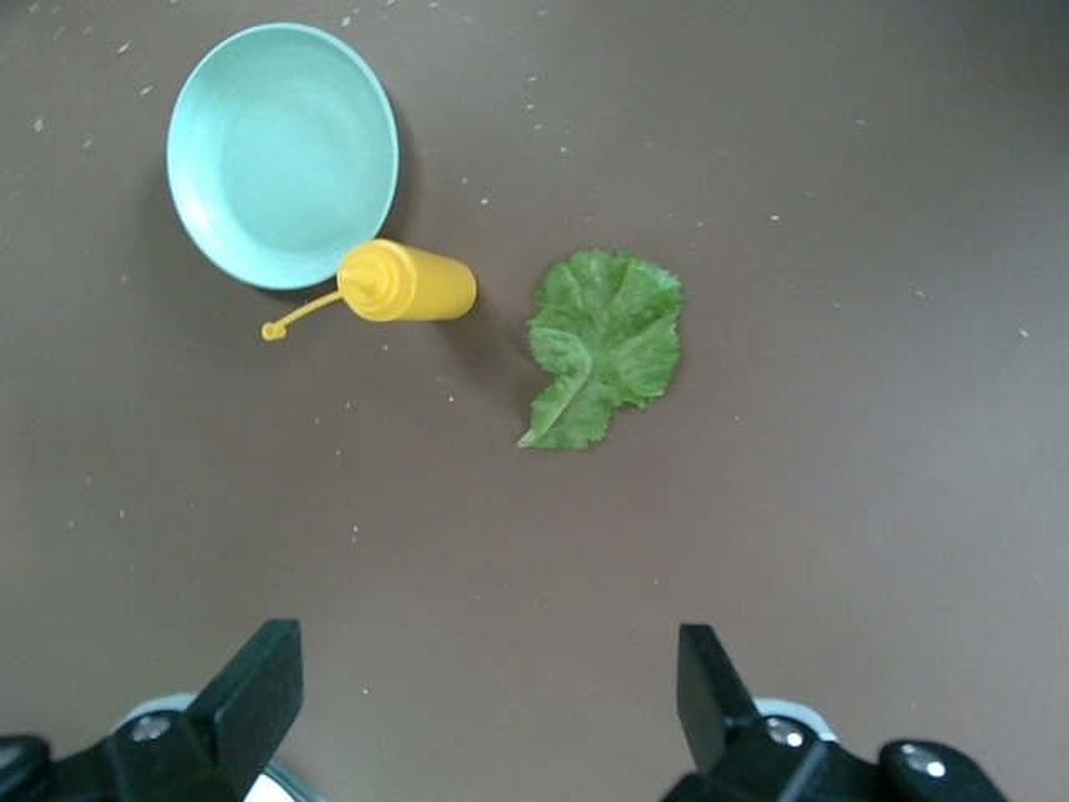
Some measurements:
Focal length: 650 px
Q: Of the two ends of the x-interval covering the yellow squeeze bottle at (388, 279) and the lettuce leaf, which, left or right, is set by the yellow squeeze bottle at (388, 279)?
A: Left.
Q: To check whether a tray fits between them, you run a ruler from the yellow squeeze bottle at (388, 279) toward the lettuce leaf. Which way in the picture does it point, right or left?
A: Right.
